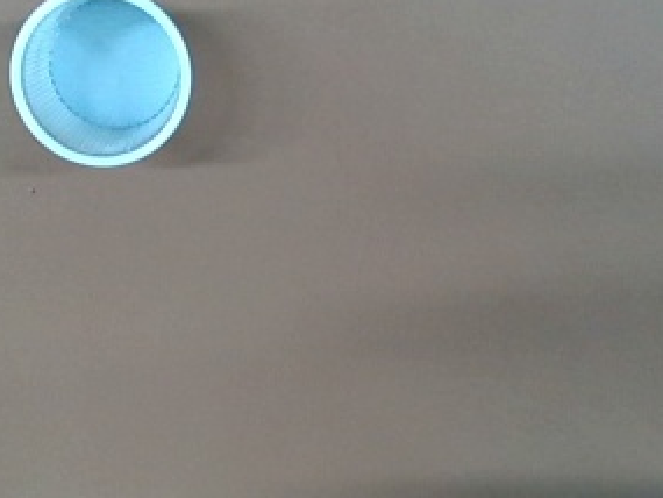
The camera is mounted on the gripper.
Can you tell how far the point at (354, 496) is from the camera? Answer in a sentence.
Its depth is about 62.5 cm.
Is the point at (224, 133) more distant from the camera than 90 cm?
No
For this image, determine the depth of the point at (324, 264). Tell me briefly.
Close to 57.7 cm.
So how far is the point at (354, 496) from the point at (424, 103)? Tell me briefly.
Best guess: 27.0 cm.
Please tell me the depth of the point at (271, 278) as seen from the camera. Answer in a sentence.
It's roughly 57.5 cm from the lens.
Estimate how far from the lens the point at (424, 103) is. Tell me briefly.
Roughly 55.7 cm from the viewpoint.
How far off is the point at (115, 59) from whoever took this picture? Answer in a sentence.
I'd say 52.2 cm.
